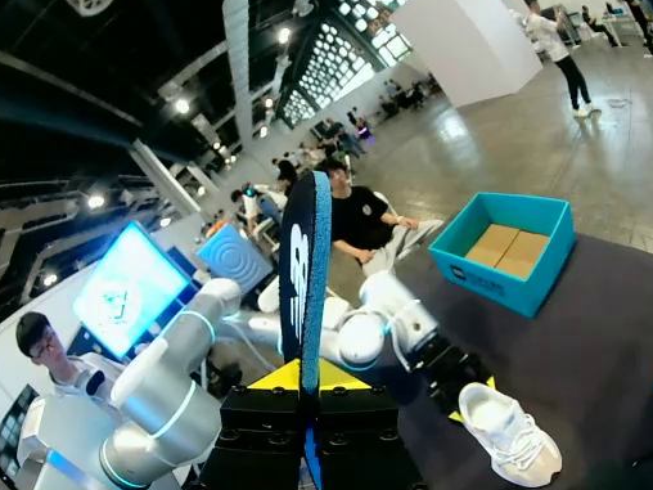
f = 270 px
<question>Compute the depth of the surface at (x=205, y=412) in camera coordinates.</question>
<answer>12.0 inches</answer>
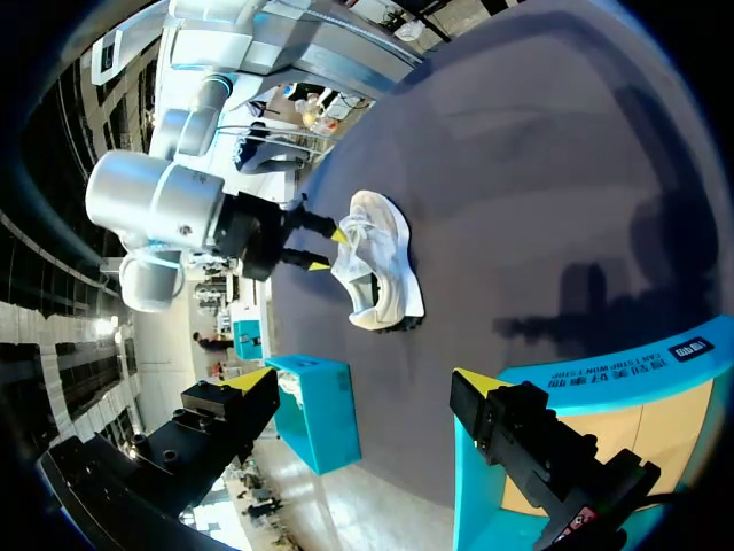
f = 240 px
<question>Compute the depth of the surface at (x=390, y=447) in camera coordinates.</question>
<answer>18.3 inches</answer>
